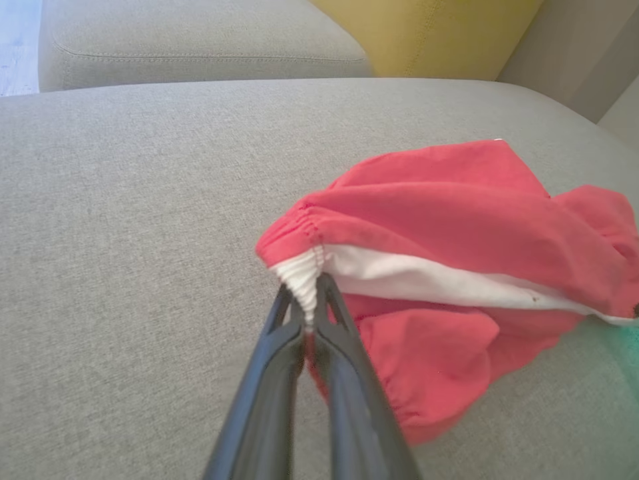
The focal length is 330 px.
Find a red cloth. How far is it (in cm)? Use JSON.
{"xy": [454, 226], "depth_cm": 12.7}
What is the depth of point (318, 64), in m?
0.573
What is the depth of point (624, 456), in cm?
19.4
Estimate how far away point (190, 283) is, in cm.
17.8
